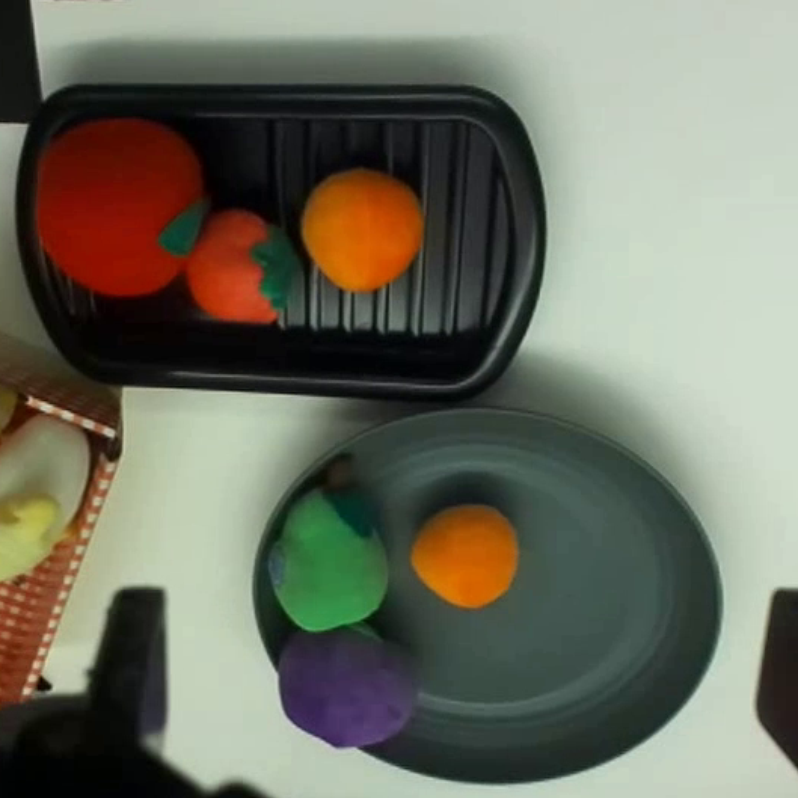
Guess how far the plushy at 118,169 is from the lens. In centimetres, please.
~50.5 cm
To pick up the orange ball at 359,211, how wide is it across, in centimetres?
~5.5 cm
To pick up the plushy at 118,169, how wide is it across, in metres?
~0.079 m
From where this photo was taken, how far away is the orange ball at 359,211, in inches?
~20.4 in
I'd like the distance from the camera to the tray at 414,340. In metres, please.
~0.574 m
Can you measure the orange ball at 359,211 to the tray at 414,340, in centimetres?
~8.4 cm
